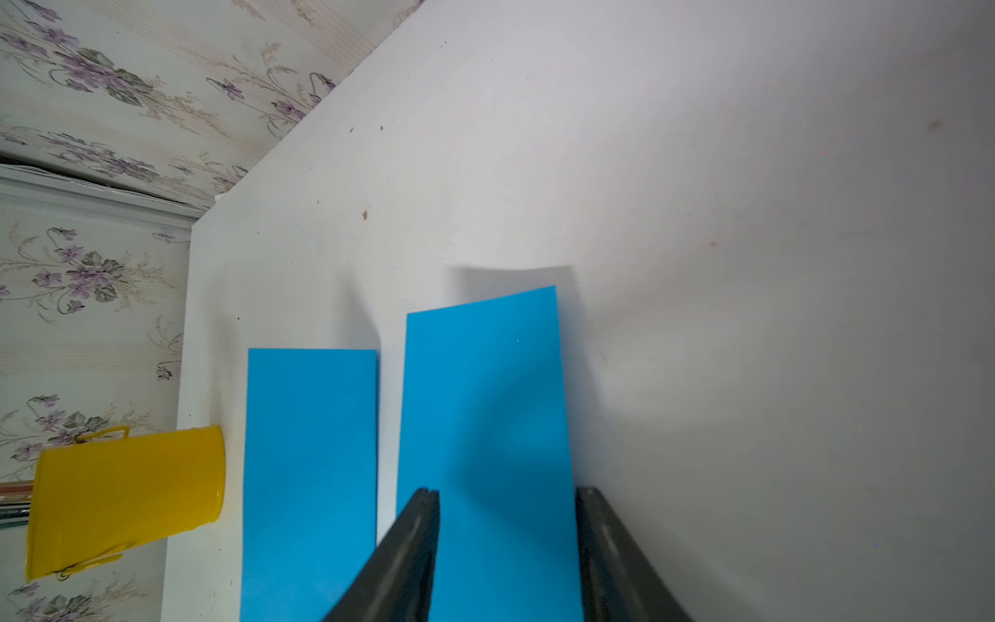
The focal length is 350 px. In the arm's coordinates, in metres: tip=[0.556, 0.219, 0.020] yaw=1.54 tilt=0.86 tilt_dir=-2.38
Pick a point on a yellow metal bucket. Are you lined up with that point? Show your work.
Yellow metal bucket: at (123, 495)
Going straight down, the gripper lands at: (543, 485)
Gap right in the image ~ -0.378 m
Gap up in the image ~ -0.079 m
Image right, in the arm's axes = (cos(yaw), sin(yaw)) = (cos(1.54), sin(1.54)) = (0.031, 1.000)
Image up, in the arm's axes = (-sin(yaw), cos(yaw)) = (-1.000, 0.031)
Move = gap right * image right + gap up * image up = -0.378 * (0.031, 1.000) + (-0.079) * (-1.000, 0.031) = (0.067, -0.380) m
Goal = tip + move = (0.556, 0.219) + (0.067, -0.380) = (0.623, -0.161) m
Length of the move = sqrt(0.067**2 + (-0.380)**2) = 0.386 m
Lined up (within 0.02 m)? 0.386 >= 0.02, so no
